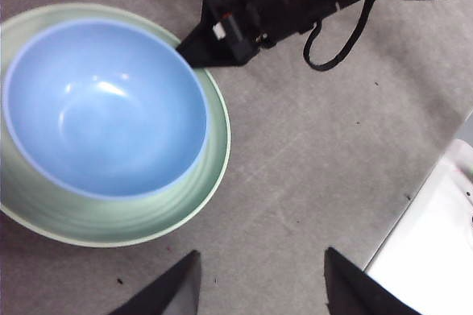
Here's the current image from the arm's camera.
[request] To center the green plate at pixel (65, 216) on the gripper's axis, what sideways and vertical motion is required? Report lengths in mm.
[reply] Shift 139 millimeters to the left and 48 millimeters down.
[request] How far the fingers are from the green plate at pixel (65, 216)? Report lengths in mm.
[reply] It's 193 millimeters.
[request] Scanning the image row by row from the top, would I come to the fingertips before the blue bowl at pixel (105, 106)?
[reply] No.
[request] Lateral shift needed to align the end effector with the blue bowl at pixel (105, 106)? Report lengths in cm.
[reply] It comes to 12.8 centimeters to the left.
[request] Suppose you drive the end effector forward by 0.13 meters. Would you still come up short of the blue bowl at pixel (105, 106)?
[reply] Yes.
